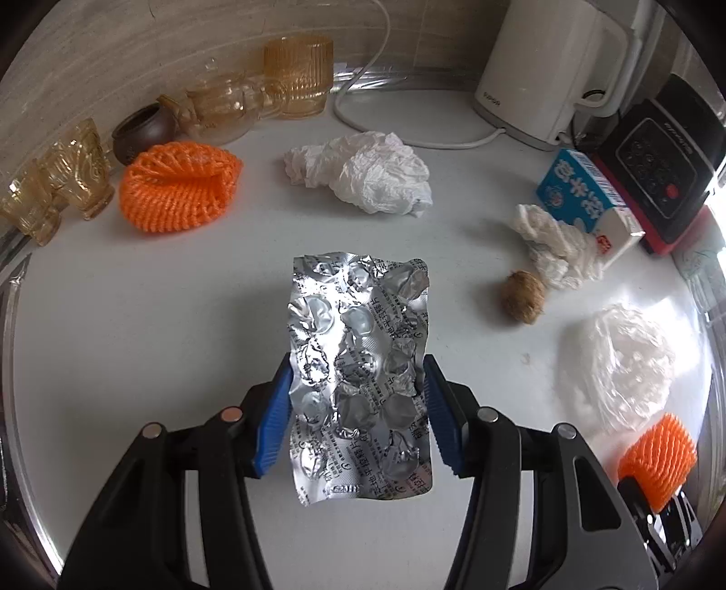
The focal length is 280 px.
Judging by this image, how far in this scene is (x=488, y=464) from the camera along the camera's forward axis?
0.053 metres

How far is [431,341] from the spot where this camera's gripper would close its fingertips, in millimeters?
50

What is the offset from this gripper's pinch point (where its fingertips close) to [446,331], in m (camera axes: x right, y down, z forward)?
(0.052, -0.014, 0.029)

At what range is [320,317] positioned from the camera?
0.390ft

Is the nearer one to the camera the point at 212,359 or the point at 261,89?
the point at 212,359

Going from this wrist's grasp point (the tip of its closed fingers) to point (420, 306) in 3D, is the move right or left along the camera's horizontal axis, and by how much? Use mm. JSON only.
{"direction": "right", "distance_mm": 30}

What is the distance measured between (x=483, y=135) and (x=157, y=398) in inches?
15.90

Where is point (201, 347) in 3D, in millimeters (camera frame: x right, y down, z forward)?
(-91, 30, 142)

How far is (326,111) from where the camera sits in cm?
26.6

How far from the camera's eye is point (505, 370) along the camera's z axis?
151mm

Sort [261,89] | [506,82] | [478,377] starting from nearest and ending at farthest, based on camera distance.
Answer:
[478,377], [261,89], [506,82]

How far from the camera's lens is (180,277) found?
161 mm

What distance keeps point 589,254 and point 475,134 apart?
0.200m

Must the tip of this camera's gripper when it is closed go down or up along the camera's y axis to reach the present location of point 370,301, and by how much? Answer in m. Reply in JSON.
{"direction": "up", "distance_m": 0.032}

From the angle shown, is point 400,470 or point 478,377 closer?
point 400,470

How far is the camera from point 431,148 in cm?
24.7

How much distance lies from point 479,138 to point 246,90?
265mm

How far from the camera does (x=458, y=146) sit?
9.82 inches

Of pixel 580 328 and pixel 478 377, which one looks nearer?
pixel 478 377

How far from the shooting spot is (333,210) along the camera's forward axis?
0.195 metres

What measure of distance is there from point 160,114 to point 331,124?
0.180 m

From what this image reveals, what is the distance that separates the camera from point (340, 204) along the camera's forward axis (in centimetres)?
19.8

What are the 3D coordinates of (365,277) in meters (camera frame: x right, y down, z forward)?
(0.004, -0.009, 0.137)

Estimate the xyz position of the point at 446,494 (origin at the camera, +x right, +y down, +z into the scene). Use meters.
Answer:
(0.047, 0.105, 0.117)

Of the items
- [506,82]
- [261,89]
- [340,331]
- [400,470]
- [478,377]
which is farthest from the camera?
[506,82]

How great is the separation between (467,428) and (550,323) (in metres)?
0.147

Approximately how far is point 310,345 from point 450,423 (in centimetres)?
6.3
